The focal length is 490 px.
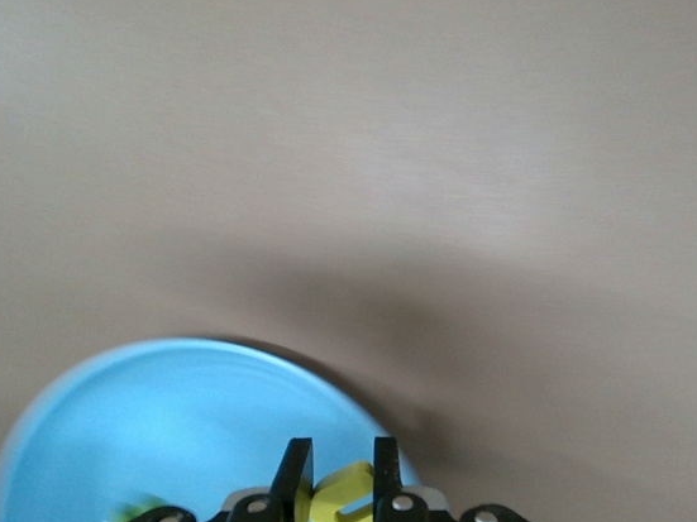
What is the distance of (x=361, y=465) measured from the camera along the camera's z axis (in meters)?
0.15

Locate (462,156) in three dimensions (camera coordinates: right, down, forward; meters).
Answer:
(0.047, -0.043, 0.202)

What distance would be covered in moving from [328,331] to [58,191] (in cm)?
14.0

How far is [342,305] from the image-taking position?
0.21 meters

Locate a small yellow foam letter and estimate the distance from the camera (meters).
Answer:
(339, 506), 0.145 meters

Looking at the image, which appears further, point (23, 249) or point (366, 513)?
point (23, 249)

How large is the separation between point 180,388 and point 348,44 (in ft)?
0.54

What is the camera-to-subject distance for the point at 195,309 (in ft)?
0.74

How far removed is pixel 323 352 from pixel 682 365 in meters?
0.15

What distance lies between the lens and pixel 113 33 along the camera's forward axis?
0.22 m

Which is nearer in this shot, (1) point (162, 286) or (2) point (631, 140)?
(2) point (631, 140)

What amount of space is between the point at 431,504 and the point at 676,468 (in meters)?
0.14

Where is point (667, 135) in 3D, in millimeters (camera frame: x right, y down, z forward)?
(127, -50, 189)

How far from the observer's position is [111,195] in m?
0.23

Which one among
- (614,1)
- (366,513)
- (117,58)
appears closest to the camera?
(366,513)

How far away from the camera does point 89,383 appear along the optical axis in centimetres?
21.2

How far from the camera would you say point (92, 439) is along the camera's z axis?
0.734ft

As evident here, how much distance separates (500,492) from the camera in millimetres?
209

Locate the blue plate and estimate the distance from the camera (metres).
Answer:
[154, 415], 0.222 metres
